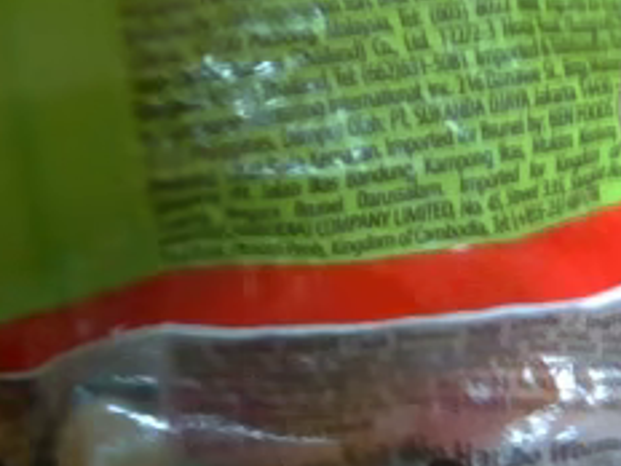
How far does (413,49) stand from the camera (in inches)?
3.87

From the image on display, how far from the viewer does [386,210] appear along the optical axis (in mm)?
99

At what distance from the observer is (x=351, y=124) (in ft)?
0.32

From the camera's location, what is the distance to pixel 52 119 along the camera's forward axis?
100mm

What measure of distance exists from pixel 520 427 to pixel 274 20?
53 mm

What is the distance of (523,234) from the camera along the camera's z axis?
0.333 feet

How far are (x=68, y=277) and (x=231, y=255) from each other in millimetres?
20

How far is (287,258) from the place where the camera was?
9.8cm

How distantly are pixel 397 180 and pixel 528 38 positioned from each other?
22 mm

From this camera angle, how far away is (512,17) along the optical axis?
0.10 metres

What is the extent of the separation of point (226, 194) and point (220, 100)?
0.41 inches

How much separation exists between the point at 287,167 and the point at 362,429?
0.098 ft

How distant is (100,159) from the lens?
0.10 meters

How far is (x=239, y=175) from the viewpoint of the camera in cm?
9.7

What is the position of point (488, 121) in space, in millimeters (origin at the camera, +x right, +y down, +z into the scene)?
(20, -13, 100)

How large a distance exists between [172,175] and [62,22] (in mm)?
22

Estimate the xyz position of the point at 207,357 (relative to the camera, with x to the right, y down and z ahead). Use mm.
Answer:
(-12, 14, 97)

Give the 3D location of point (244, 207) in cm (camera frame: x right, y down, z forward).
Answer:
(-0.8, -0.3, 9.8)
